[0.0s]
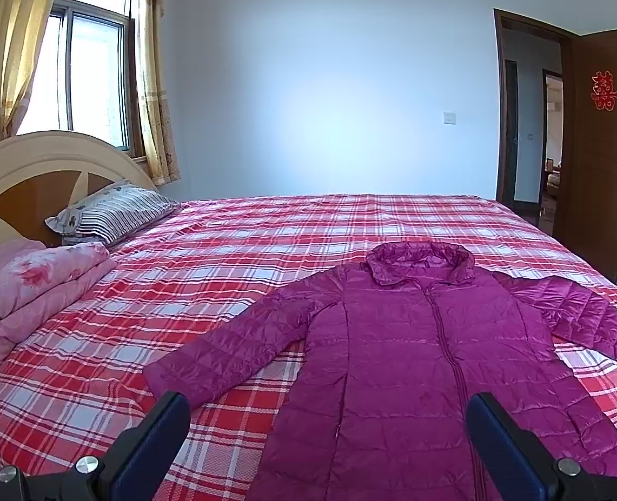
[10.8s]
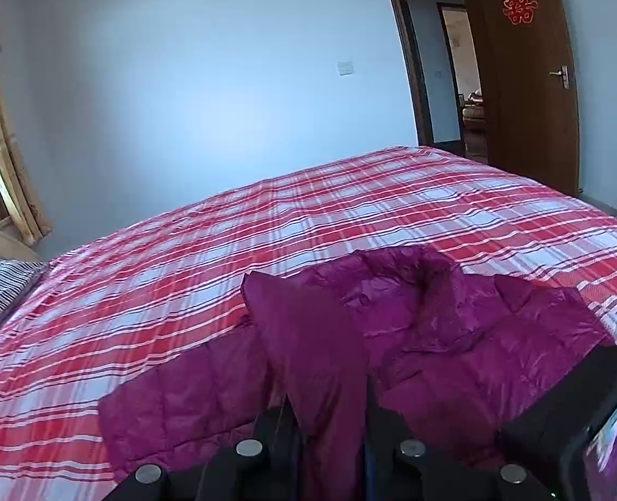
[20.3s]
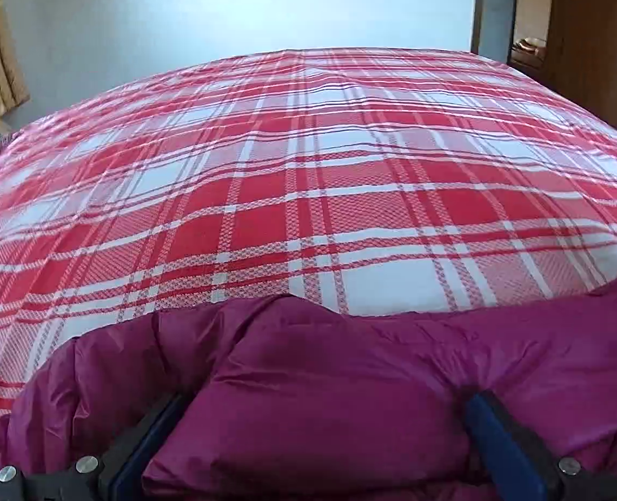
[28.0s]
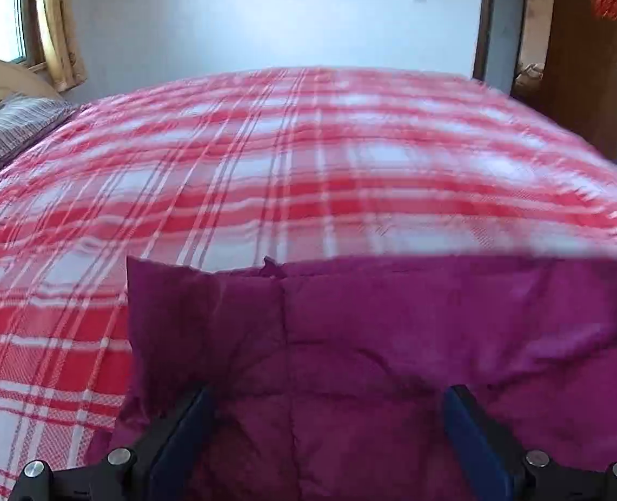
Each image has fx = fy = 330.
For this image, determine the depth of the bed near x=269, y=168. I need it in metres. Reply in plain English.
About 0.37 m from the camera.
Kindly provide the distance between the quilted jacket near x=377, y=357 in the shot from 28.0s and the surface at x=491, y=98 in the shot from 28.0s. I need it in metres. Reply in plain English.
They're about 0.93 m apart.
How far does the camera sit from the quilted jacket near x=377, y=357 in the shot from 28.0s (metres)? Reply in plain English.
The depth is 0.15 m.
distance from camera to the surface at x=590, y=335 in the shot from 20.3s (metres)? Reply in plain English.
The surface at x=590, y=335 in the shot from 20.3s sits about 0.10 m away.
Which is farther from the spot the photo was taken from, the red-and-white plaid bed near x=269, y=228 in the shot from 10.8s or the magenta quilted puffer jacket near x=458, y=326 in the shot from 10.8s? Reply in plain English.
The red-and-white plaid bed, by depth.
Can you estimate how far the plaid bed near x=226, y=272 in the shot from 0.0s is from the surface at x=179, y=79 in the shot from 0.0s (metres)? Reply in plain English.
~2.21 m
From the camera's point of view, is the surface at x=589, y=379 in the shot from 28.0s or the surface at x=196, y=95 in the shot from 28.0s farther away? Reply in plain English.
The surface at x=196, y=95 in the shot from 28.0s sits farther back.
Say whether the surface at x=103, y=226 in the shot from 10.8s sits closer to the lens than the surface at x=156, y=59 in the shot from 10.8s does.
Nope
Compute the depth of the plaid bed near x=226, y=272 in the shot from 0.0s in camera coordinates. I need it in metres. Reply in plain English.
The depth is 0.81 m.
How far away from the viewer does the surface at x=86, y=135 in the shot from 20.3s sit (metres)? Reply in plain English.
0.42 m.
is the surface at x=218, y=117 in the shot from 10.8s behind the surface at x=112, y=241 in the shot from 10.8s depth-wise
Yep
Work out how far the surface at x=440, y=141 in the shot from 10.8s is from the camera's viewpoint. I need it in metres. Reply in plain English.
Maybe 3.68 m.
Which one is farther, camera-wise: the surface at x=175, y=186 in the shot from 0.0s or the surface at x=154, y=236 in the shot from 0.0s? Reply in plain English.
It would be the surface at x=175, y=186 in the shot from 0.0s.
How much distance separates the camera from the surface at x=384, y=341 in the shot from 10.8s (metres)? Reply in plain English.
Roughly 0.30 m from the viewpoint.
